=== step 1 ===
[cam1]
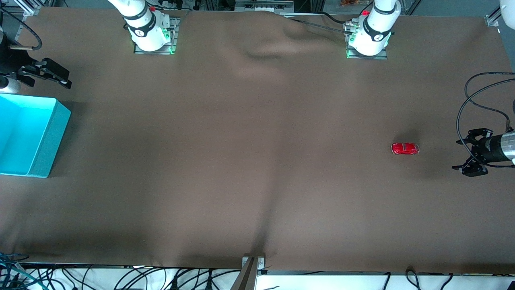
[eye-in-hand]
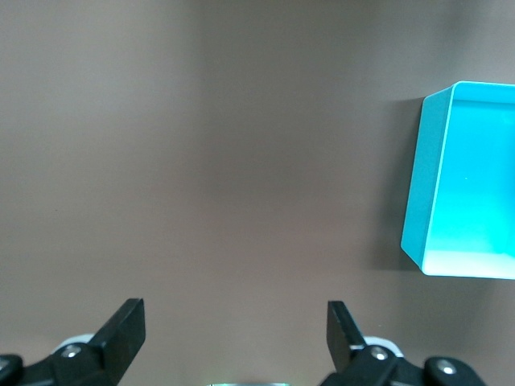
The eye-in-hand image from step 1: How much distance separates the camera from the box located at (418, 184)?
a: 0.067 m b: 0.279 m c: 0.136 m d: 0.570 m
d
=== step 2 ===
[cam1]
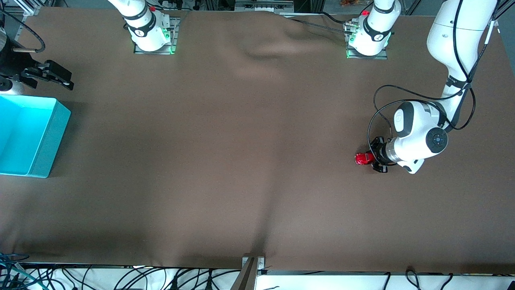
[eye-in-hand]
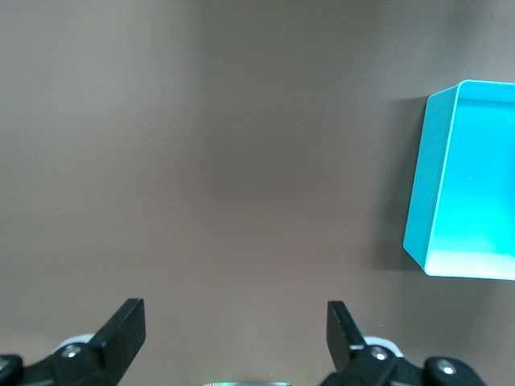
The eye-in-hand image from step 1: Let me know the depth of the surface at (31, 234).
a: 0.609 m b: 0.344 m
a
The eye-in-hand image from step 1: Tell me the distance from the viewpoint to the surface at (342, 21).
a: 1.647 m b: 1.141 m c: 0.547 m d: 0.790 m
c
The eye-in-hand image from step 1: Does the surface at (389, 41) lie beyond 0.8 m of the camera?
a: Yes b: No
b
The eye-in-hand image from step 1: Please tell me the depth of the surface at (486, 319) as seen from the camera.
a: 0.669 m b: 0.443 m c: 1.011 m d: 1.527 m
a
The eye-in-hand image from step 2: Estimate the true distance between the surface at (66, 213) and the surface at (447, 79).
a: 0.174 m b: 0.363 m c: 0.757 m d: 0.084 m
c
